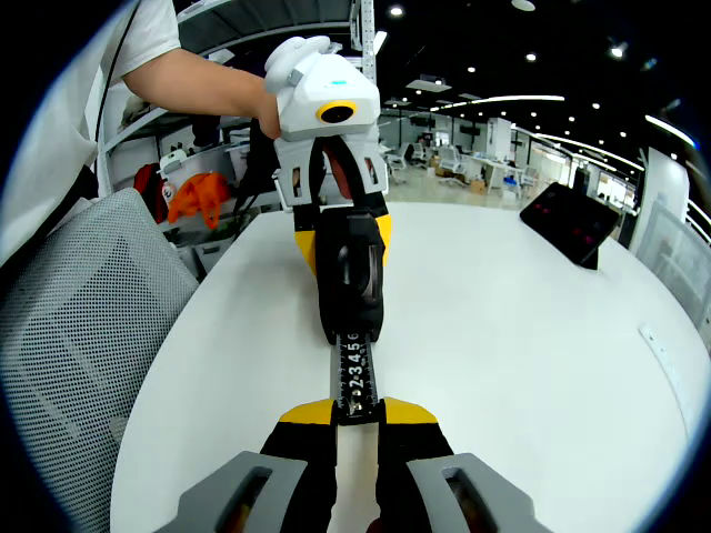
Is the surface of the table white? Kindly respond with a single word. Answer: Yes
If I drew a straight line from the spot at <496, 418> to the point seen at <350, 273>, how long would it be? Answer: Roughly 13.5cm
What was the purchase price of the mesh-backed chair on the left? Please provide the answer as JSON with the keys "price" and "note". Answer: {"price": null, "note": "The purchase price of the chair cannot be determined from the photo."}
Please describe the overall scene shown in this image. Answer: A gripper reaches over a white table in a large indoor workspace, with a measuring tape bearing printed numbers between its jaws. Across from it, a person's arm extends to a white and black handheld device with yellow parts. A grey mesh chair stands at the left, a dark tablet-like object rests on the table at the right, and an office area with ceiling lights is visible in the background.
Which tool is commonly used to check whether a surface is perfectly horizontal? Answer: A spirit level
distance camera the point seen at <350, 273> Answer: Roughly 14.8cm
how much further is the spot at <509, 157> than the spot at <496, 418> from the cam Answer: Roughly 382.9cm
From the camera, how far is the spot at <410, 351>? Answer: Roughly 16.4cm
